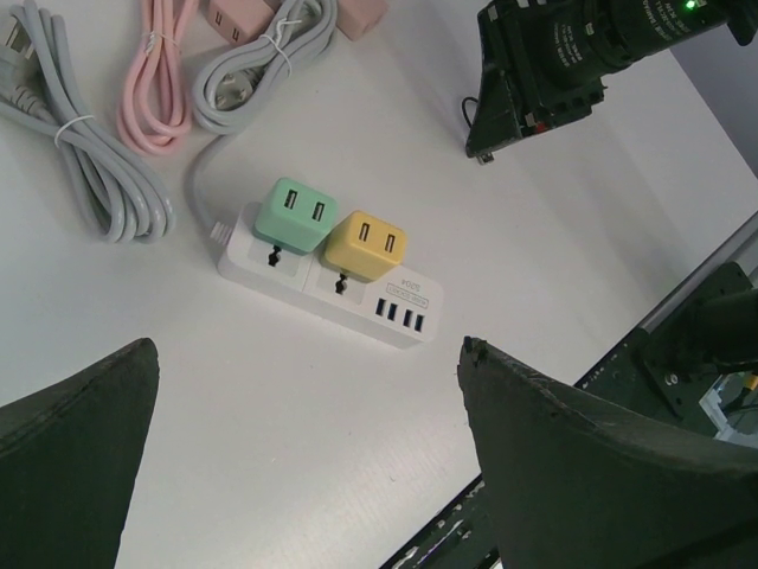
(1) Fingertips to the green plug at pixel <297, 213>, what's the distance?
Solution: Approximately 159 millimeters.
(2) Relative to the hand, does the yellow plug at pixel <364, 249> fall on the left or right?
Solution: Right.
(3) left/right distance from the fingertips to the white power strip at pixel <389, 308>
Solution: Right by 55 millimeters.
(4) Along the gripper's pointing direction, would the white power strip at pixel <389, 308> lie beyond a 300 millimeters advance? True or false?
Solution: False.
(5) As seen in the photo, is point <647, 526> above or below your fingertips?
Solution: Below.
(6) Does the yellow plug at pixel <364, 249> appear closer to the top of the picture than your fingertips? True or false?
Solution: True.
